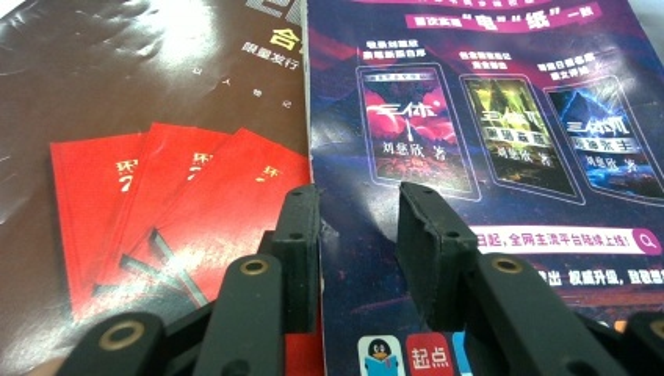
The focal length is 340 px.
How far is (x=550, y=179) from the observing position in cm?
14.0

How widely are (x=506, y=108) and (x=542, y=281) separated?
4.42 inches

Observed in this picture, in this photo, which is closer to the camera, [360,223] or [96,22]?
[360,223]

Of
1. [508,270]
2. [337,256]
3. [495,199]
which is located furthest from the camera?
[495,199]

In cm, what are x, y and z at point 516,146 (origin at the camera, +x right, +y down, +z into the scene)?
(7.9, -1.8, 14.5)

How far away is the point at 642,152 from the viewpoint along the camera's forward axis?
0.147 meters

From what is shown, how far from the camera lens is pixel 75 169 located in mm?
108

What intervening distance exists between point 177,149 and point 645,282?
177mm

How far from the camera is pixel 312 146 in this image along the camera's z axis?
0.124m

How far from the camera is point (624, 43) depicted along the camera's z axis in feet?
0.584

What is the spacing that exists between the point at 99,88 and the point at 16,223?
2.08 inches

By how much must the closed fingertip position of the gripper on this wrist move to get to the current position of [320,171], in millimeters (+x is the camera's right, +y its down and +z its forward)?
(-13, -13, -2)

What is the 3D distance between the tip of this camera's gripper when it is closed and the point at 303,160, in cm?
3.0

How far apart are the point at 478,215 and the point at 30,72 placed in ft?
0.531

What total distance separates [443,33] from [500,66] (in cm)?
3.2

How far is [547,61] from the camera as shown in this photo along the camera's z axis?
0.562ft

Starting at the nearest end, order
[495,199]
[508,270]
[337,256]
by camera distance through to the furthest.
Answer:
[508,270]
[337,256]
[495,199]

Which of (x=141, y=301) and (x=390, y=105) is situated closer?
(x=141, y=301)

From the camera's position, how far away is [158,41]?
137 mm

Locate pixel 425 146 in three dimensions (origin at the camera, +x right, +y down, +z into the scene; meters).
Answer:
(0.034, -0.015, 0.126)

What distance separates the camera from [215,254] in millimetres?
105

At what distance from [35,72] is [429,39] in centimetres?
16.2

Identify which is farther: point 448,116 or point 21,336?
point 448,116

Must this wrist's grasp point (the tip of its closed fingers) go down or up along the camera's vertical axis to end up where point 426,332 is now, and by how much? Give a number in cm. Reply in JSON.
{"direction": "down", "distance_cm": 3.0}

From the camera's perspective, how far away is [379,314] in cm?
8.9

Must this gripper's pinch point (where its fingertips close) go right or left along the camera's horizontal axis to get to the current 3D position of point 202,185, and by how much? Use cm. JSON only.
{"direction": "left", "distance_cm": 5.3}

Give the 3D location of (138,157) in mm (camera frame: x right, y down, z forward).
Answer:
(-65, -10, 113)
